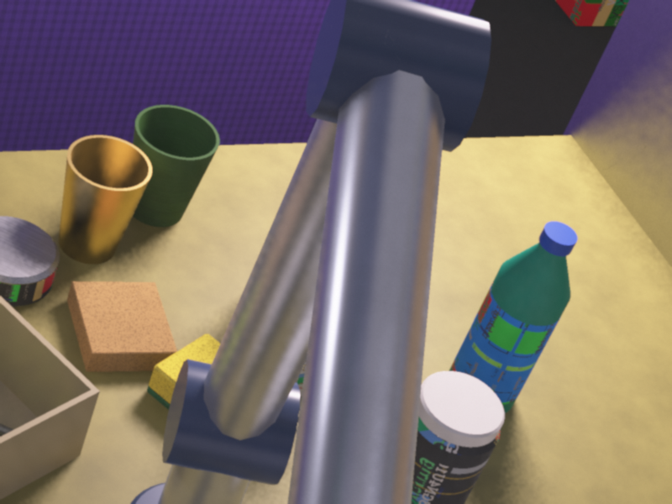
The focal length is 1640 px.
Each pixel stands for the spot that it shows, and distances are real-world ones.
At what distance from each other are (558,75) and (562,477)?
7.940 feet

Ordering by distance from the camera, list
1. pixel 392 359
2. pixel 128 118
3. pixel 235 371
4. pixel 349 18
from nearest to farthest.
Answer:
pixel 392 359 < pixel 349 18 < pixel 235 371 < pixel 128 118

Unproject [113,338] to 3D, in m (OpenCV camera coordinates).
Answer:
(-0.186, 0.072, 1.378)

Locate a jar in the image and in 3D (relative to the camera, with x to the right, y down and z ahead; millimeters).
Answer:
[454,437], at (93, 146, 1293)

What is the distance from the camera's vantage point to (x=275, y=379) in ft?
3.517

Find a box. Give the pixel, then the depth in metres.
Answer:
(120, 325), 1.392 metres

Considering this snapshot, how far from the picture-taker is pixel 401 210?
811mm

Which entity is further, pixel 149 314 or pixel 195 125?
pixel 195 125

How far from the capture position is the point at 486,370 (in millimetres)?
1451

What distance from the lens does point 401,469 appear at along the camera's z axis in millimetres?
748

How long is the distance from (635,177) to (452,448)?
591 mm

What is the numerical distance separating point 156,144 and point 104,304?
0.205 meters

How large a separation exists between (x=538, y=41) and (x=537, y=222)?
2.197 meters

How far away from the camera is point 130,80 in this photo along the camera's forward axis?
1.929m

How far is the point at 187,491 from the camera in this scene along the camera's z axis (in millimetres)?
1174

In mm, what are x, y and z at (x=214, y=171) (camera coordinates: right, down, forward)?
(-120, -79, 1629)

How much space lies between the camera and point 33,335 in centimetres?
128.1

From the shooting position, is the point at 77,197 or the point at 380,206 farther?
the point at 77,197

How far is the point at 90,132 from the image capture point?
196.0 cm
